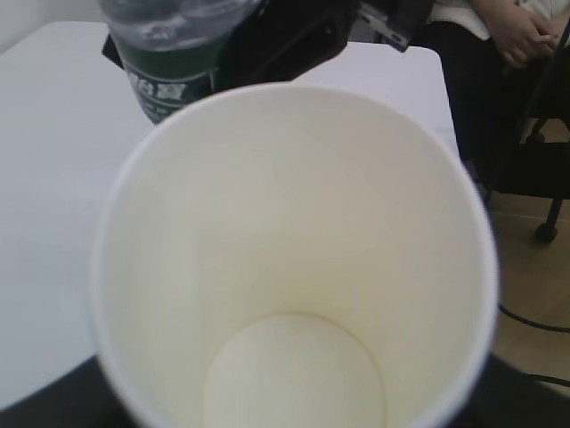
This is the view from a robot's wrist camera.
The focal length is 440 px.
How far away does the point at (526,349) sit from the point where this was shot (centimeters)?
That's 100 centimeters.

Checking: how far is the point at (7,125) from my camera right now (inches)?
Approximately 19 inches.

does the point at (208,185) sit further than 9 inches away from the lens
Nope.

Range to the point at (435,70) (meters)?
Around 0.58 meters.

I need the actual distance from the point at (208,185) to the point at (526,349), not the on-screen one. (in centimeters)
My estimate is 111 centimeters.

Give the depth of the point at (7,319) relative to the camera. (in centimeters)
Approximately 31 centimeters.

